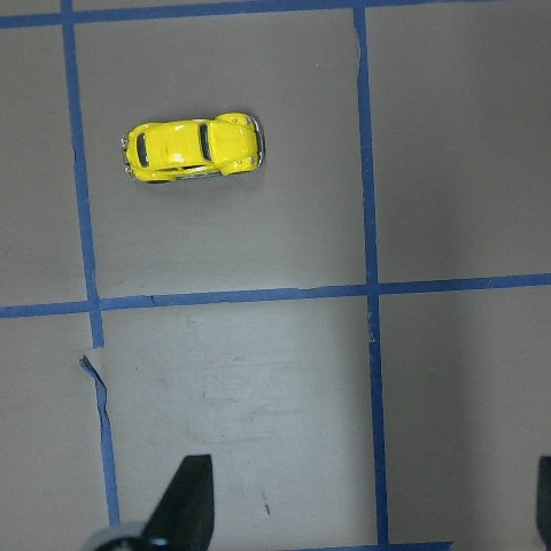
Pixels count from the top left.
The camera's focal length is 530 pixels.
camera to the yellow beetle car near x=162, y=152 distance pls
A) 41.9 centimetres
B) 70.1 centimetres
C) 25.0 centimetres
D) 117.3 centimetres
A
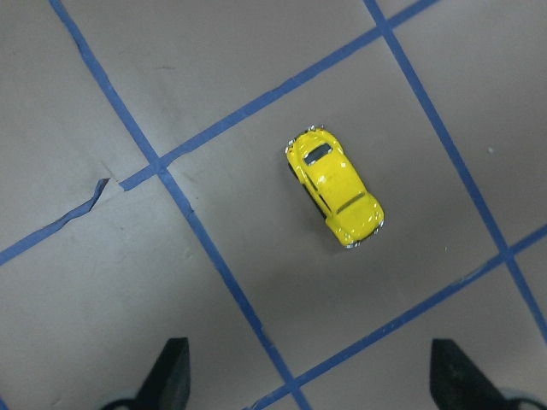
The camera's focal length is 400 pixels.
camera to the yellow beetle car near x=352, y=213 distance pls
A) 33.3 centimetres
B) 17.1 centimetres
A
